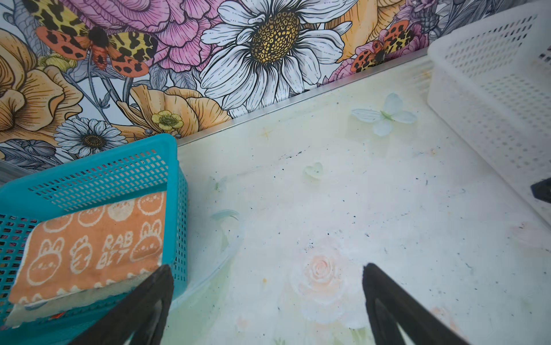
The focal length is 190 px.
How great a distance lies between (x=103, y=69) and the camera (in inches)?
13.23

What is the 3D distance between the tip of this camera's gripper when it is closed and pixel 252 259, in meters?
0.239

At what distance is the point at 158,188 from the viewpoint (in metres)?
0.402

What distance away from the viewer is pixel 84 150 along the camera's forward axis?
1.484 ft

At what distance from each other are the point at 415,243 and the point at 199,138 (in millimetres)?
458

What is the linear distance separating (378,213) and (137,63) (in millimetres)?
476

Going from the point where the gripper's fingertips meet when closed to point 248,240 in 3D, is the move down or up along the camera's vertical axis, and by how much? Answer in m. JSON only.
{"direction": "down", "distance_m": 0.067}

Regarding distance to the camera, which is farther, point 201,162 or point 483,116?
point 201,162

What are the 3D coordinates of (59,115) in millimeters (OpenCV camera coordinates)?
(-405, -92, 375)

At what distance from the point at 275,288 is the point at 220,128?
34.7 cm

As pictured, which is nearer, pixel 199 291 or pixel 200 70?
pixel 199 291

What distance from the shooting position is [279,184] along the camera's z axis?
1.206 ft

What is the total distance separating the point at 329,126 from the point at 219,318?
37.2 centimetres

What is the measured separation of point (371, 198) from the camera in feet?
1.066

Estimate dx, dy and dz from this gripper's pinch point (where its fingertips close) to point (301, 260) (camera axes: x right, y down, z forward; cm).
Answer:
(5.2, 8.5, 20.6)

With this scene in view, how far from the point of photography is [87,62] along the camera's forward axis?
1.056ft

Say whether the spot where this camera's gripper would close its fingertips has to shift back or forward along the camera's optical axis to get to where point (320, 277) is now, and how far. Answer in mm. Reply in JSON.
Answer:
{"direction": "forward", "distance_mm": 191}

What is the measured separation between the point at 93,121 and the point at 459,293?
67.5 centimetres

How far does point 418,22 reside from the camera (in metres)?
0.435

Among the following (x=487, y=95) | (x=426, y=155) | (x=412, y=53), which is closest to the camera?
(x=487, y=95)

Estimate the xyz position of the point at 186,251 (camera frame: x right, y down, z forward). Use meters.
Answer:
(-0.140, 0.136, 0.331)

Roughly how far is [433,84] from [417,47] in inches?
8.44

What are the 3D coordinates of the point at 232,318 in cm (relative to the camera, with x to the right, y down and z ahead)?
(-5.3, 20.6, 28.1)

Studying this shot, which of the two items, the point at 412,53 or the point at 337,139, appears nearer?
the point at 337,139

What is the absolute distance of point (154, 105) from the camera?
412 millimetres

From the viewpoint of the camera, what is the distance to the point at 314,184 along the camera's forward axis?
13.97 inches

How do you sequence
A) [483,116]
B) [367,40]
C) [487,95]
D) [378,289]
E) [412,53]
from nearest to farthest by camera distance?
[378,289]
[487,95]
[483,116]
[367,40]
[412,53]
